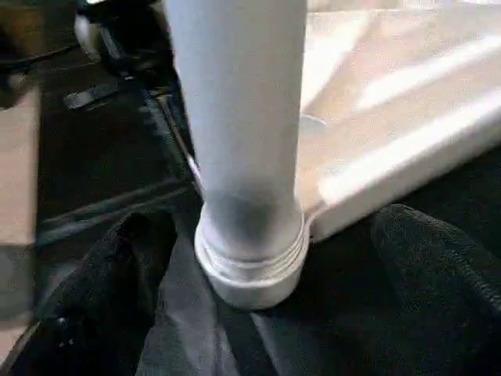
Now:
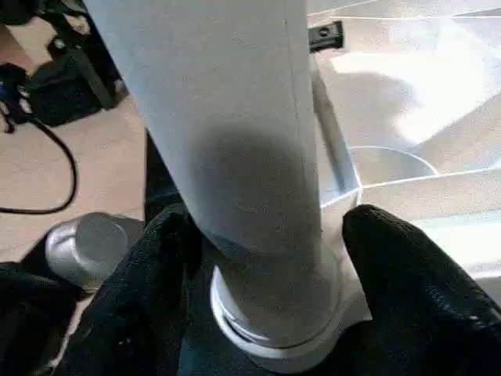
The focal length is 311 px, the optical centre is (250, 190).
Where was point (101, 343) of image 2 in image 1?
on the gripper
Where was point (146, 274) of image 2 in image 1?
on the gripper
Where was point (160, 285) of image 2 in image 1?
on the gripper
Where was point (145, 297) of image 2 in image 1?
on the gripper
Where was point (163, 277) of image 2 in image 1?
on the gripper
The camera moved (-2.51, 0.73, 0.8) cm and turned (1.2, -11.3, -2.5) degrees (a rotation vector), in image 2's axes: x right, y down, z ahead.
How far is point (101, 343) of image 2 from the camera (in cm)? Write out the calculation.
Same point in image 1: it moves with the camera, so can't triangulate
Estimated depth ≈ 5.7 cm
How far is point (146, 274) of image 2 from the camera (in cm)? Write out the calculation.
Same point in image 1: it moves with the camera, so can't triangulate
Estimated depth ≈ 7.0 cm
